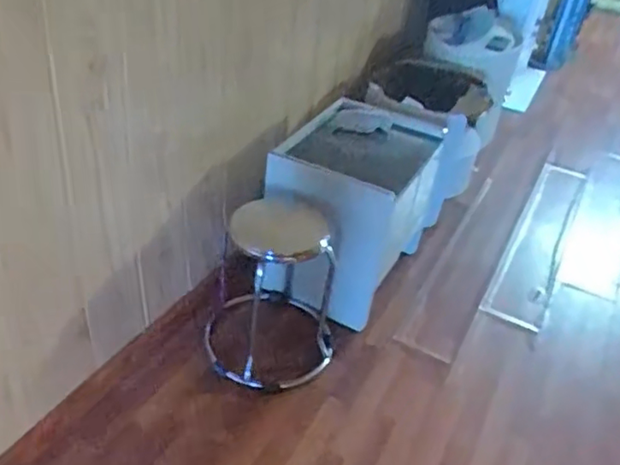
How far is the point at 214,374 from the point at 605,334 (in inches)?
48.44

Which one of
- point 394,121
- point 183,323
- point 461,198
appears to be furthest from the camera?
point 461,198

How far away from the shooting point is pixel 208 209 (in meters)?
1.685

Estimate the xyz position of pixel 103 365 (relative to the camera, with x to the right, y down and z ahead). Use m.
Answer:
(-0.565, 0.363, 1.646)

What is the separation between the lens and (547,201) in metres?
2.622

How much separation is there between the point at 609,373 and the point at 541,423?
337mm

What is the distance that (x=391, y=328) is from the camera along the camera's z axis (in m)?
1.953

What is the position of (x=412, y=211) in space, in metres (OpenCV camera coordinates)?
(0.304, -0.062, 1.852)

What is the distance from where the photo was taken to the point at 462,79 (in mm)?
2808

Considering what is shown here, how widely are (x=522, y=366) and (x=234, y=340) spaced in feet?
2.829

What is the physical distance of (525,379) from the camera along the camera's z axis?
1.803 meters

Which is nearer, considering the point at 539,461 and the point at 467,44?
the point at 539,461

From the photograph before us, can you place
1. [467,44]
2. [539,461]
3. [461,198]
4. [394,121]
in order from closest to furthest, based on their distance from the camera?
[539,461], [394,121], [461,198], [467,44]

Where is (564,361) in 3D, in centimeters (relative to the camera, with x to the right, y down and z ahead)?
(76.3, 38.6, 189.6)

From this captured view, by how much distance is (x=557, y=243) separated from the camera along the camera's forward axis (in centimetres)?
239.2

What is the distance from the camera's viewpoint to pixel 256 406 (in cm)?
164.5

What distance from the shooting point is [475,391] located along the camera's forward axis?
1742 millimetres

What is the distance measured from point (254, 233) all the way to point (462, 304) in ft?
2.489

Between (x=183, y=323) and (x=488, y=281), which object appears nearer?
(x=183, y=323)

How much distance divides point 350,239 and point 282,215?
7.94 inches

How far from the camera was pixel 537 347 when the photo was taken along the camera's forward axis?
193.8 cm

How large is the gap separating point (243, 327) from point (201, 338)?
0.177m

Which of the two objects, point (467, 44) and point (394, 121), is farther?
point (467, 44)
